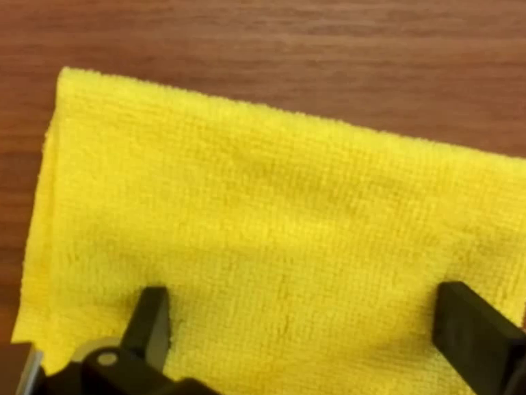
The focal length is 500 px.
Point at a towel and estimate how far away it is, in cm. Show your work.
Position in the image: (301, 220)
Opposite edges: (33, 216), (523, 313)
Span in pixels = √((523 - 33)² + (313 - 216)²) = 500 px
Physical span ≈ 15.7 cm
Depth = focal length × physical span / span in pixels = 500 × 15.7 / 500 = 15.7 cm
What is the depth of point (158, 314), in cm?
13.9
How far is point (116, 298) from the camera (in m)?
0.157
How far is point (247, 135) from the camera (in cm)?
14.8
